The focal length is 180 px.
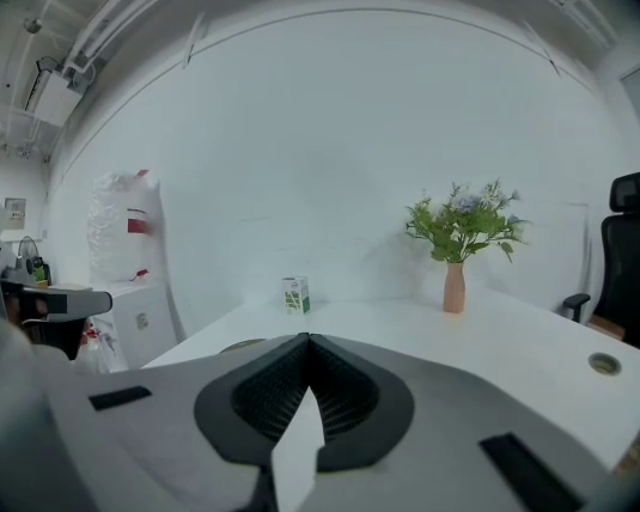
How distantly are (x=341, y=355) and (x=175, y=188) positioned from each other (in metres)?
0.93

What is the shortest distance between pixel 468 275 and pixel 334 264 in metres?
0.47

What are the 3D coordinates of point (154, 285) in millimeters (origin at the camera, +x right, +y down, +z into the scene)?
(-725, 137, 621)

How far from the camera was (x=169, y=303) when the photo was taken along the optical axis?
69.4cm

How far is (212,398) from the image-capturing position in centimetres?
4.6

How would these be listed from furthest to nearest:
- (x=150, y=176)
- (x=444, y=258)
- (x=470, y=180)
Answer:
(x=150, y=176)
(x=470, y=180)
(x=444, y=258)

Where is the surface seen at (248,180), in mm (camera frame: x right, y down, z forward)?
(-259, -276, 595)

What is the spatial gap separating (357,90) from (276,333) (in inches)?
33.03

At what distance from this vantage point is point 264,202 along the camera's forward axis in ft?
1.95

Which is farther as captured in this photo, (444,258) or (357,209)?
(357,209)

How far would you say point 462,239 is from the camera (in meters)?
0.37

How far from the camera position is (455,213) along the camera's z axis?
1.184 ft

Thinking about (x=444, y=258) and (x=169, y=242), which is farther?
(x=169, y=242)

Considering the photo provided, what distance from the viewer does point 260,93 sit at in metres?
0.56

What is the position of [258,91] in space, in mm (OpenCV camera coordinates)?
(-244, -675, 556)

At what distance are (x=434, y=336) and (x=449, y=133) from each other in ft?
2.19

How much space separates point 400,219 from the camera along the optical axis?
549 millimetres

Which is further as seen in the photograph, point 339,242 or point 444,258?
point 339,242

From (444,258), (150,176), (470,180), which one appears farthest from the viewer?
(150,176)

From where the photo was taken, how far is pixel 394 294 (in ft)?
1.89

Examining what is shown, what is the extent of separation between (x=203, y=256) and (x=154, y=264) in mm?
314

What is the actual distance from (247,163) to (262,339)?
58.8 cm

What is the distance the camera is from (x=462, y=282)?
40.2cm
